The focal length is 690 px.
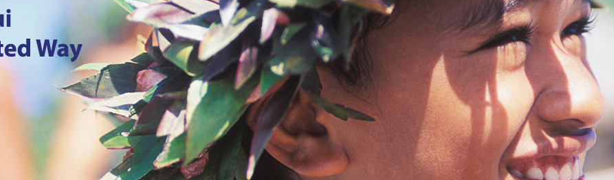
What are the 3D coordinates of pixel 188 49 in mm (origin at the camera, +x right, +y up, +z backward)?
(-185, 63, -1076)

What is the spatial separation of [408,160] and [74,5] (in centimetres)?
227

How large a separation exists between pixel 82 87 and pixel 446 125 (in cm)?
69

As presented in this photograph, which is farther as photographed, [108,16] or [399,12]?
[108,16]

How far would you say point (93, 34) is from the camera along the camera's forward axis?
3091 millimetres

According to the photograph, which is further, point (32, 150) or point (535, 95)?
point (32, 150)

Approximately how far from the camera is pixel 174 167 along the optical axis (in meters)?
1.28

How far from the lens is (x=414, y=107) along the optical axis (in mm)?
1220

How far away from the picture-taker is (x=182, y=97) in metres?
1.13

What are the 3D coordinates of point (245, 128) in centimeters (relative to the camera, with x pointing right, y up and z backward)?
(-12, -7, -132)

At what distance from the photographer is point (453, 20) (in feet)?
3.96

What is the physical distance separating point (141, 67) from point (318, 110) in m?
0.36

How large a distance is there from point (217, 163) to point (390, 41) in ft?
1.26

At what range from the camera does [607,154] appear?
12.4 metres

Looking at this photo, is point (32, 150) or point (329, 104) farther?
point (32, 150)

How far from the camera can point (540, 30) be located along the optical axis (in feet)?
4.15

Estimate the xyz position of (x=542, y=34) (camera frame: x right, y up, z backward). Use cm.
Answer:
(42, 10, -127)

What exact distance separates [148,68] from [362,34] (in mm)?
387

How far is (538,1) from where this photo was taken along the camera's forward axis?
1226 millimetres

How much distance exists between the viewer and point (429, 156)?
1225 mm

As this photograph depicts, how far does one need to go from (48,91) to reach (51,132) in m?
0.18
